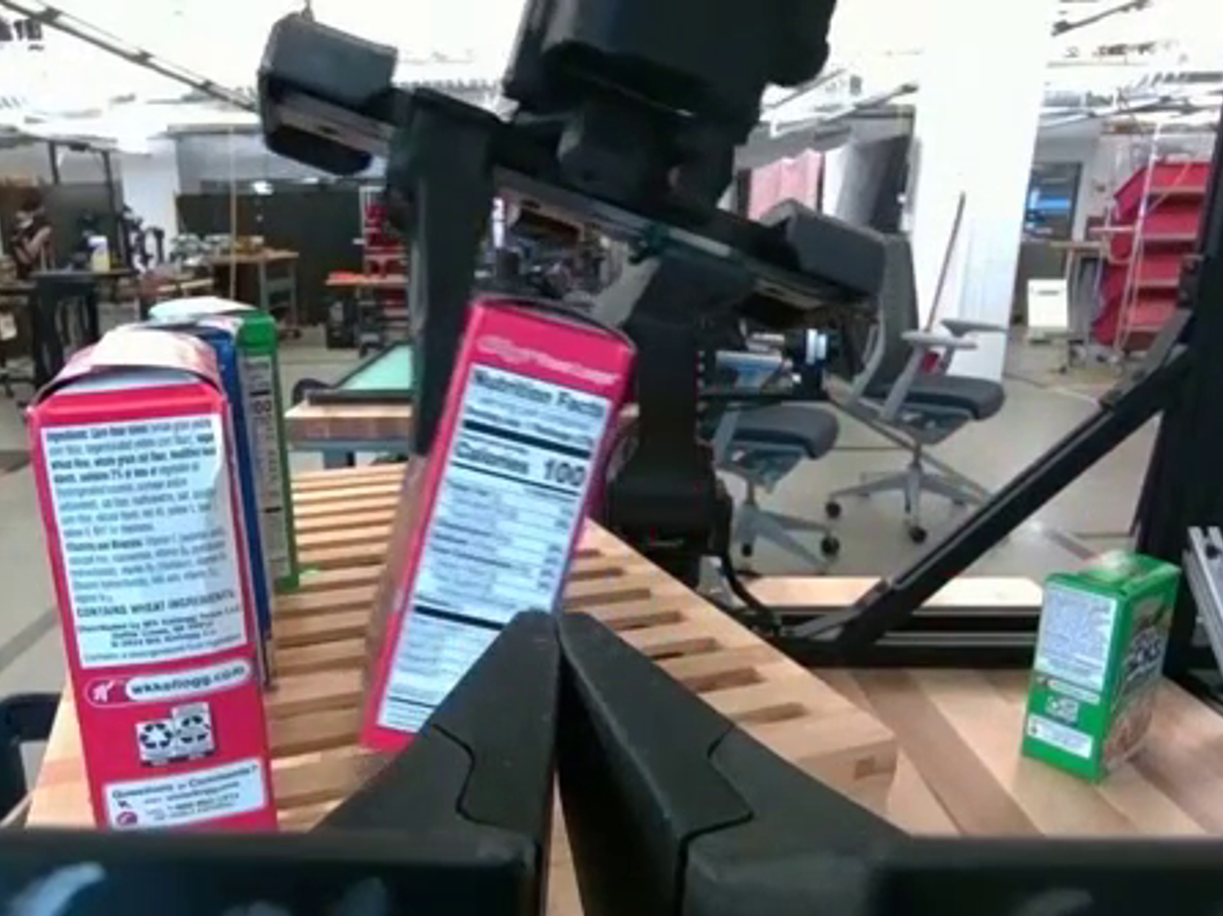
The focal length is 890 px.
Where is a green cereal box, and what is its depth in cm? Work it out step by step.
Position in the image: (1111, 601)
Opposite edges: (1078, 775), (1118, 551)
Size in the image = sqrt((1118 - 1078)^2 + (775 - 551)^2) = 228 px
Physical size: about 13.6 cm
Depth = focal length * physical size / size in the image = 890 * 13.6 / 228 = 53.1 cm
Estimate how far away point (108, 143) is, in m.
4.983
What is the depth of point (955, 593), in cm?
74.4
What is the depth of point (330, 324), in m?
5.197
